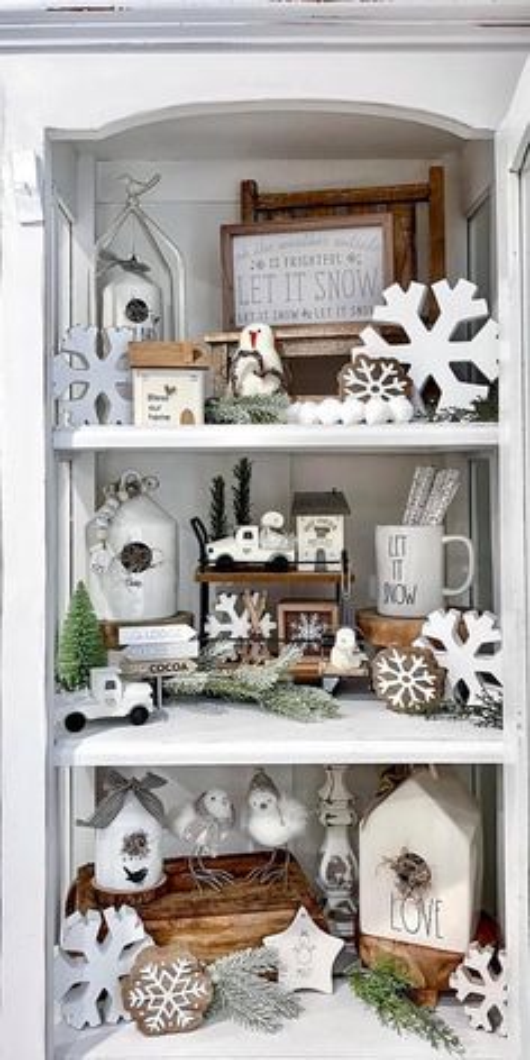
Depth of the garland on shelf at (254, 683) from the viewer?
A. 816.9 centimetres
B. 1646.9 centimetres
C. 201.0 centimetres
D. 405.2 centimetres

C.

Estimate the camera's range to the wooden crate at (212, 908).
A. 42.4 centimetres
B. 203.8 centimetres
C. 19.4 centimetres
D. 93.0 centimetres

B.

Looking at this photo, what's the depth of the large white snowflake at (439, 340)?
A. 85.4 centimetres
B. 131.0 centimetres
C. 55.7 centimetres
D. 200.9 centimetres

D.

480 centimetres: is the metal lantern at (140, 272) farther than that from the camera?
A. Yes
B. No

B.

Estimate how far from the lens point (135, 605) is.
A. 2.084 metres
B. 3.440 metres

A.

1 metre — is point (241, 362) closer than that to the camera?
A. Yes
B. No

B.

